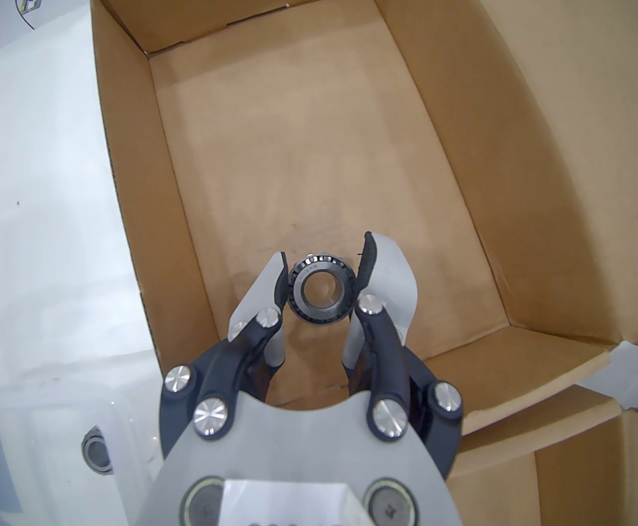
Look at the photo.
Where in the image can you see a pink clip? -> I don't see any pink clip in this image.
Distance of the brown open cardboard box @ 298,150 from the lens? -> 176 millimeters
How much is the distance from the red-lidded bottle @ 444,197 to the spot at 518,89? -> I can't tell, because I don't see any red-lidded bottle.
